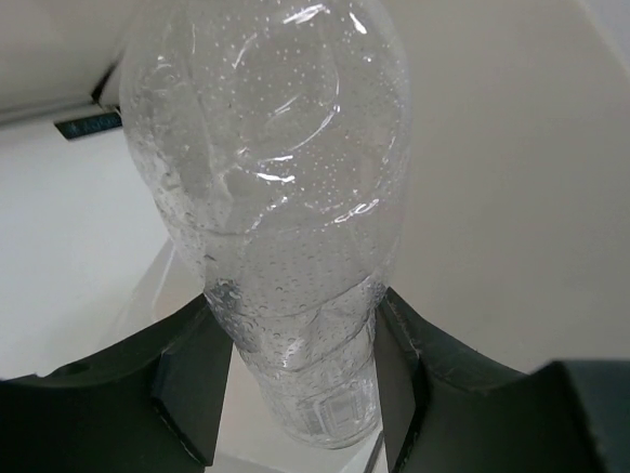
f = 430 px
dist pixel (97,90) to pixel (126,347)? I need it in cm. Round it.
Approx. 71 cm.
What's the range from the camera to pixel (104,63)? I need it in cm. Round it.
Approx. 62 cm.
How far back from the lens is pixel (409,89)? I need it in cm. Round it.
Approx. 51 cm.
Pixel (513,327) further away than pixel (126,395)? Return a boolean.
True
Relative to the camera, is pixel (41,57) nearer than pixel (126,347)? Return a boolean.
False
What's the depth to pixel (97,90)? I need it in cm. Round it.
Approx. 67 cm.
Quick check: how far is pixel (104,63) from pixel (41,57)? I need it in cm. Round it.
Approx. 11 cm.
